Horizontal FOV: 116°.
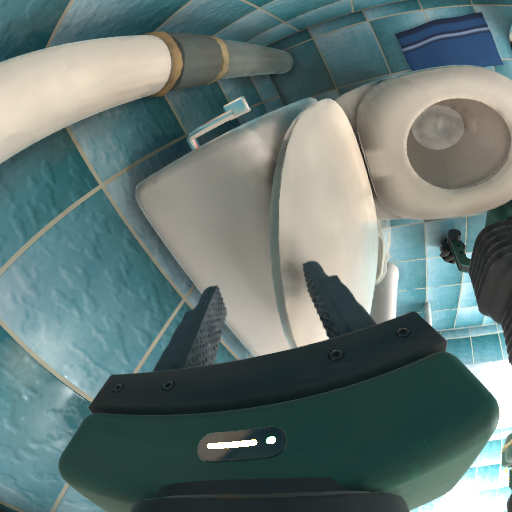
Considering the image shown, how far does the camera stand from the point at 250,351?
0.448m

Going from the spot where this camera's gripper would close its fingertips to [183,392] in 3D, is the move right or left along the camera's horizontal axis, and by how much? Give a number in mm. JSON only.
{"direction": "left", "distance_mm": 26}

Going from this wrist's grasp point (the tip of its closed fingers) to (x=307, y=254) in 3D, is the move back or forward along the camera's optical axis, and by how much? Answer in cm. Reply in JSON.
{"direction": "forward", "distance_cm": 2.0}

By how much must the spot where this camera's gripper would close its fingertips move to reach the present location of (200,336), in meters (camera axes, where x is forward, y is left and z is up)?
(-0.061, 0.034, -0.017)

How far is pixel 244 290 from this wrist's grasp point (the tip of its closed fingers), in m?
0.142

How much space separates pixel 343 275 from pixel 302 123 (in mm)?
174

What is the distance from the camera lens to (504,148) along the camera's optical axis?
0.361 meters

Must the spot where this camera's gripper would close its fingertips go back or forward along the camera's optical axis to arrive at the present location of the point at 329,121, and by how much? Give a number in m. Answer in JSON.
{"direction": "forward", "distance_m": 0.124}

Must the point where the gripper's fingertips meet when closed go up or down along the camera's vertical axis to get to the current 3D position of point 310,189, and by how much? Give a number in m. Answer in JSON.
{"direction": "up", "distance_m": 0.085}

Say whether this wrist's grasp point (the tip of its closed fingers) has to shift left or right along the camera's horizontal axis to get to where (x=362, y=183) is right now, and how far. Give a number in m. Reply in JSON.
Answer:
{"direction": "right", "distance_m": 0.196}

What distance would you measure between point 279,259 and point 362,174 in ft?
1.226

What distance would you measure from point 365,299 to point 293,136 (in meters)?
0.283

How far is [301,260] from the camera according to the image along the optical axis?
0.638 feet

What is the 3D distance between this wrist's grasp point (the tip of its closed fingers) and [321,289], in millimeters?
62

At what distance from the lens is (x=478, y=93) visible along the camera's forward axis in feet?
0.919

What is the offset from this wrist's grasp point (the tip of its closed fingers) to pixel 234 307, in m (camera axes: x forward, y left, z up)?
(0.176, 0.037, -0.050)

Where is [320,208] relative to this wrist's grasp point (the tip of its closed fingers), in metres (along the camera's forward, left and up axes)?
(0.053, -0.057, 0.071)

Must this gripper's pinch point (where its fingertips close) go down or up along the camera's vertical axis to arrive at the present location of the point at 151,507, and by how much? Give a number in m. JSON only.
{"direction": "down", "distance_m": 0.018}

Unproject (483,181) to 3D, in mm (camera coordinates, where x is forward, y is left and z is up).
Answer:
(421, -558, 183)

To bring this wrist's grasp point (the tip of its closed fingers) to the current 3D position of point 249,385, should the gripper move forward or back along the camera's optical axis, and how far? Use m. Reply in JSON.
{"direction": "back", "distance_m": 0.123}
